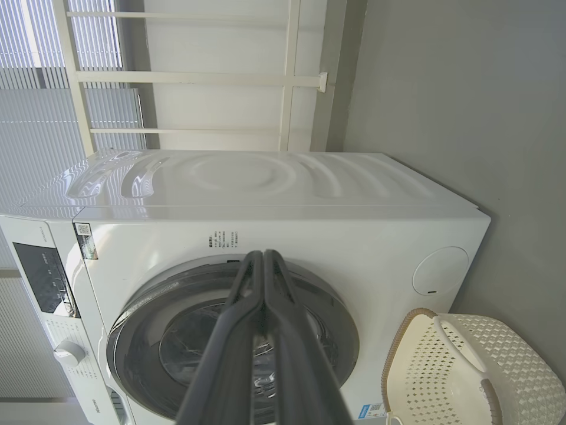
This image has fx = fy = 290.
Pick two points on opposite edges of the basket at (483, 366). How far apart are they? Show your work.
Actual size ~ 25.8 cm
Edges: (385, 366), (548, 366)
Size in the image = 548 - 385 = 163 px
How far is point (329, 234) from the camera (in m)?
0.451
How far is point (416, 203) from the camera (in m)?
0.495
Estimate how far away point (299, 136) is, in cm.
122.1
